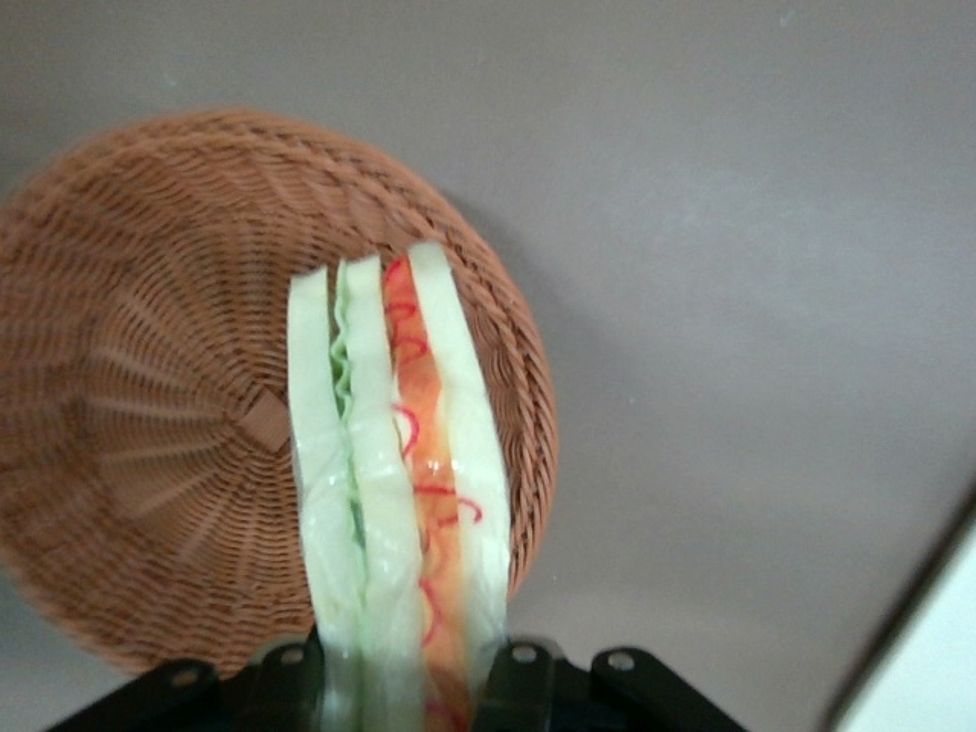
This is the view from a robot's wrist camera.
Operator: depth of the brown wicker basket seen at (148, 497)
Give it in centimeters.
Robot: ~32.0 cm.
